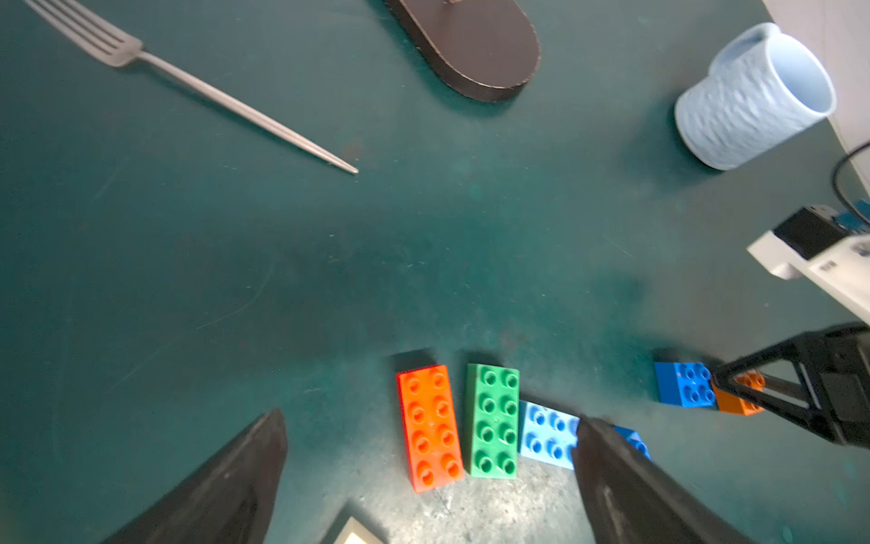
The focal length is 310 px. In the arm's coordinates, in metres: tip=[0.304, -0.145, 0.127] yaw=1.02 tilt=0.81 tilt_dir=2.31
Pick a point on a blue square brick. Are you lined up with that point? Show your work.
Blue square brick: at (548, 427)
Where the gripper would land if it went straight down: (384, 399)
Offset right in the image ~ 0.110 m
Offset up in the image ~ -0.018 m
Image right, in the arm's axes = (cos(yaw), sin(yaw)) = (cos(1.02), sin(1.02)) = (0.523, 0.852)
Image up, in the arm's axes = (-sin(yaw), cos(yaw)) = (-0.852, 0.523)
Move = offset right * image right + offset up * image up = 0.110 * (0.523, 0.852) + (-0.018) * (-0.852, 0.523) = (0.073, 0.084) m
Target = tip + move = (0.304, -0.145) + (0.073, 0.084) = (0.377, -0.061) m
Distance to move = sqrt(0.073**2 + 0.084**2) = 0.111 m
Lined up (within 0.02 m)? 0.111 >= 0.02, so no
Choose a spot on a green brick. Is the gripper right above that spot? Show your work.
Green brick: at (494, 382)
Where the gripper would land if it went straight down: (384, 399)
Offset right in the image ~ 0.069 m
Offset up in the image ~ 0.010 m
Image right, in the arm's axes = (cos(yaw), sin(yaw)) = (cos(1.02), sin(1.02)) = (0.523, 0.852)
Image up, in the arm's axes = (-sin(yaw), cos(yaw)) = (-0.852, 0.523)
Move = offset right * image right + offset up * image up = 0.069 * (0.523, 0.852) + 0.010 * (-0.852, 0.523) = (0.028, 0.064) m
Target = tip + move = (0.304, -0.145) + (0.028, 0.064) = (0.332, -0.081) m
Distance to move = sqrt(0.028**2 + 0.064**2) = 0.070 m
Lined up (within 0.02 m)? 0.070 >= 0.02, so no
